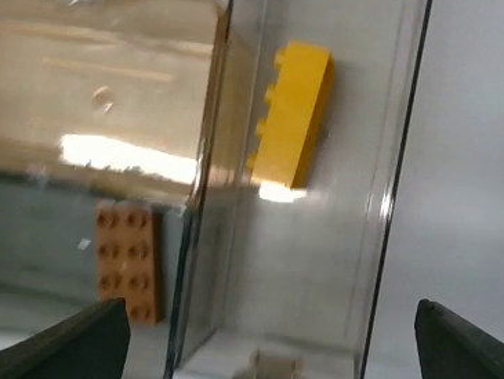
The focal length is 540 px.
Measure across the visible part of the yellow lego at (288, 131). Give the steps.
True size ~ 7.9 cm
Edges: (270, 200), (311, 45)
Size in the image = sqrt((311 - 270)**2 + (200 - 45)**2) = 160 px
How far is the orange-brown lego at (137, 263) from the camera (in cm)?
28.7
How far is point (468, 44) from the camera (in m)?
0.256
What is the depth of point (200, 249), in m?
0.233
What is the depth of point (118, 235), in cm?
27.9
